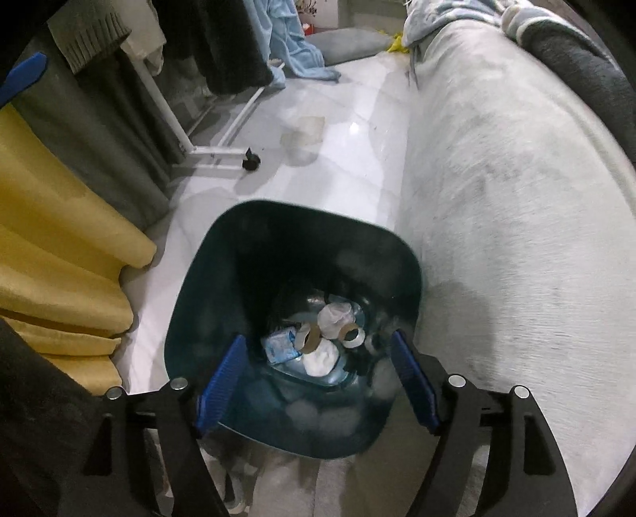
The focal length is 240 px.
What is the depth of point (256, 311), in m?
0.405
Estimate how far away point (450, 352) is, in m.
0.121
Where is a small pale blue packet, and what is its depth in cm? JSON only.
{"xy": [279, 343], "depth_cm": 43.8}
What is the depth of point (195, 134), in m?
0.682
